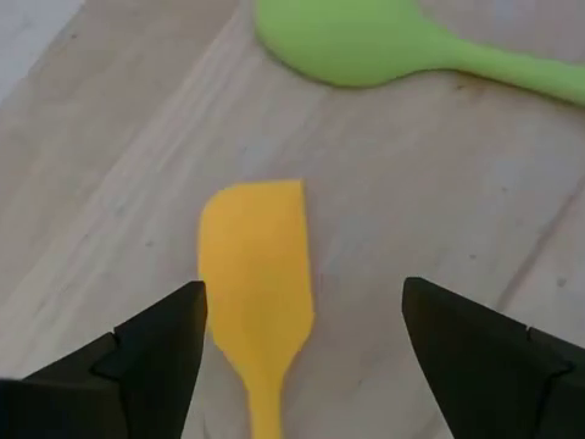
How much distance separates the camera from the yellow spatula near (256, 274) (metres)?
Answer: 0.135 metres
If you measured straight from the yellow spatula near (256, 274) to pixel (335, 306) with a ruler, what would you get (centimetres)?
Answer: 3.0 centimetres
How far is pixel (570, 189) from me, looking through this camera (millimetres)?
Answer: 147 millimetres
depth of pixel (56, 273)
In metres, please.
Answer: 0.132 metres
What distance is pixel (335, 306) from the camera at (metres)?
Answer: 0.138 metres
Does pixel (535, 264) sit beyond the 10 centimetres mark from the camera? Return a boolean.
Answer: True
